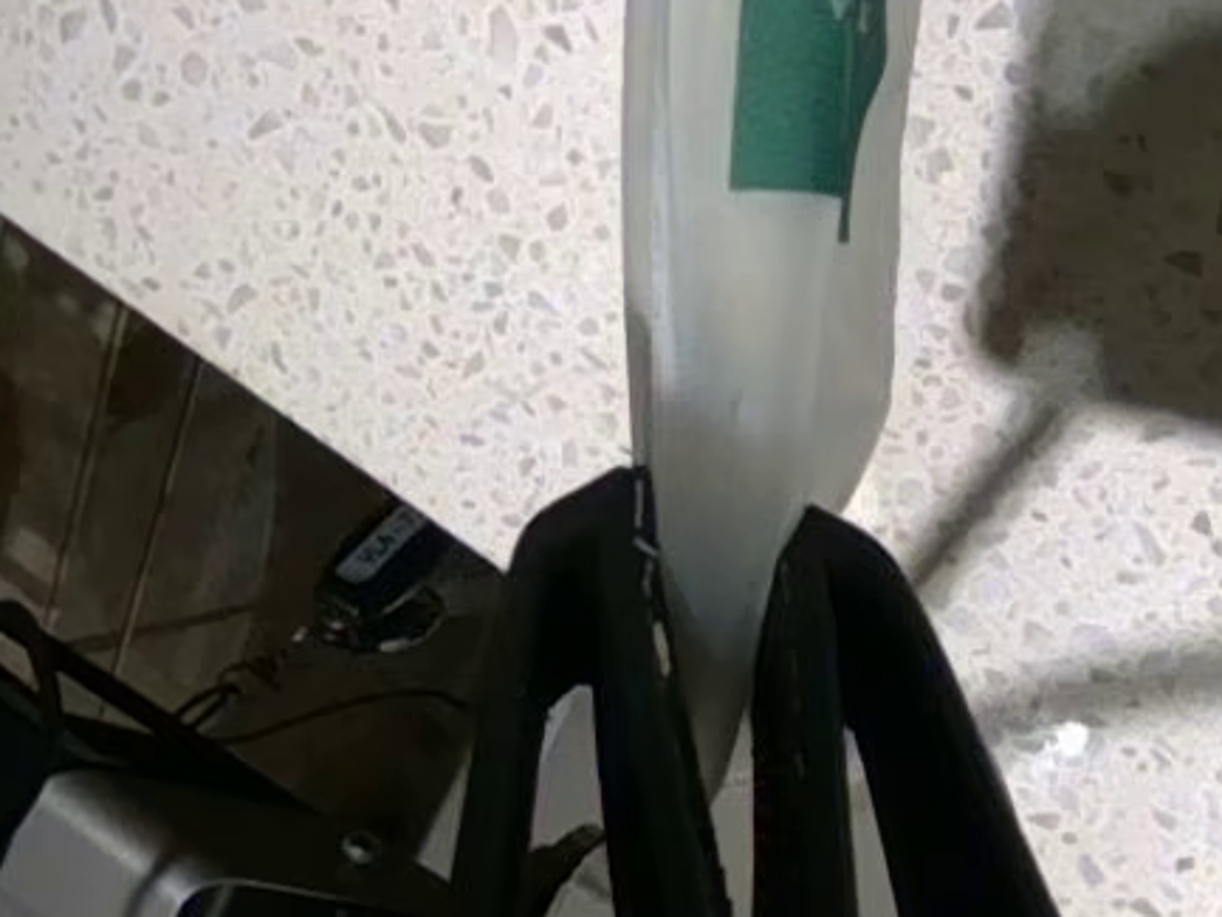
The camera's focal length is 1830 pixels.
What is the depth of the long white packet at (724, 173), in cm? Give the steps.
True span ≈ 1.9 cm
Edge pixels: (628, 166), (898, 188)
Span in the image = √((898 - 628)² + (188 - 166)²) = 271 px
Depth = focal length · true span / span in the image = 1830 · 1.9 / 271 = 12.8 cm
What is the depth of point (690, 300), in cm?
12.4
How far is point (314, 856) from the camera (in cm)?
48.7
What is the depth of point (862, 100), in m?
0.124
